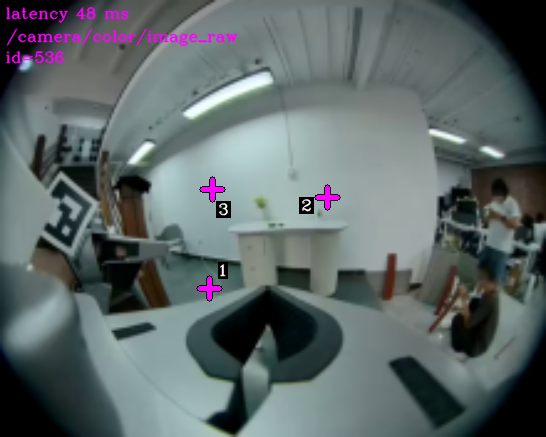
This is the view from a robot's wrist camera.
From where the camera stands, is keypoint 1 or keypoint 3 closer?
Keypoint 1
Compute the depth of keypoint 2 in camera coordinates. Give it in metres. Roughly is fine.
1.4 m
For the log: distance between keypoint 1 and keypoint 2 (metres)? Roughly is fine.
1.8 m
